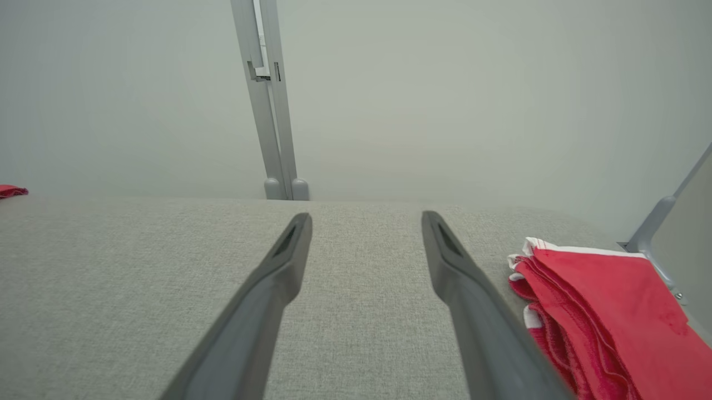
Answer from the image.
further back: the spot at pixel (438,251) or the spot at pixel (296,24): The spot at pixel (296,24).
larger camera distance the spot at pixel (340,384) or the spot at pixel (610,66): The spot at pixel (610,66).
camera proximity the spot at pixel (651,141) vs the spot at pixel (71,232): The spot at pixel (71,232).
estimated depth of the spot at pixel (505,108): 56.2 cm.
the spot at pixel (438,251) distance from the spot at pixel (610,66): 67.7 cm.
